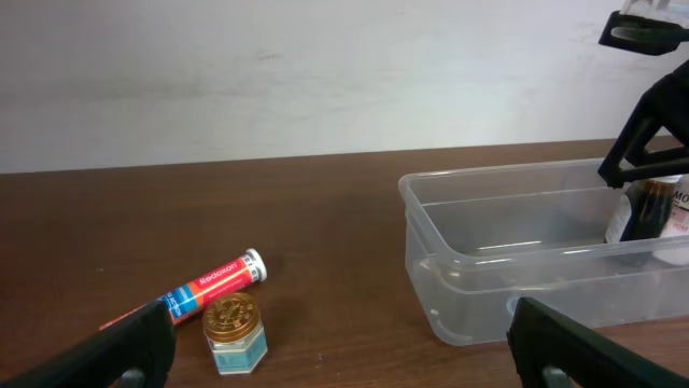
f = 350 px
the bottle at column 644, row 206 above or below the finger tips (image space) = above
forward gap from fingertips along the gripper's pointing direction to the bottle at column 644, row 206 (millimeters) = 210
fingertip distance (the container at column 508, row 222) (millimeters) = 326
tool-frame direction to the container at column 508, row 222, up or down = down
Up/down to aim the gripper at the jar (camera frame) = down
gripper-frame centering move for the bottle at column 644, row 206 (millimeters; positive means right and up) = 273, -76
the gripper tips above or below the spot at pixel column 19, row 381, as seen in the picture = above
